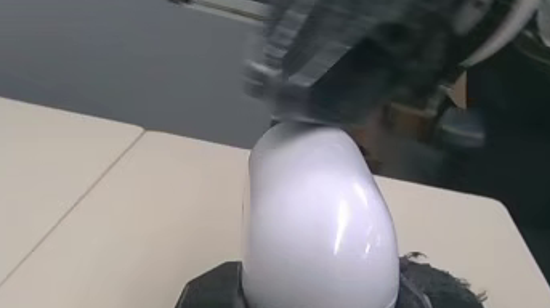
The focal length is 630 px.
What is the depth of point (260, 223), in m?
0.08
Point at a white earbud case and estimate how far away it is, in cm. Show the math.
Position in the image: (318, 305)
Edges: (244, 293), (396, 293)
Size in the image = 396 - 244 = 152 px
Actual size ≈ 1.9 cm
Distance from the camera = focal length · actual size / size in the image = 630 · 1.9 / 152 = 7.9 cm
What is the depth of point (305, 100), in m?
0.08
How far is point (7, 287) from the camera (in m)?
0.38
